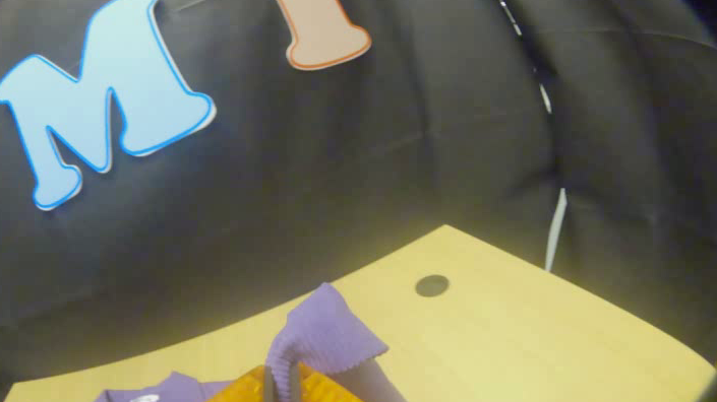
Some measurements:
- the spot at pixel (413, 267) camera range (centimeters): 53.9
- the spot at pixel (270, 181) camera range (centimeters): 47.0
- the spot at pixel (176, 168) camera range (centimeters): 40.6
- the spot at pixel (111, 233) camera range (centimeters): 38.8
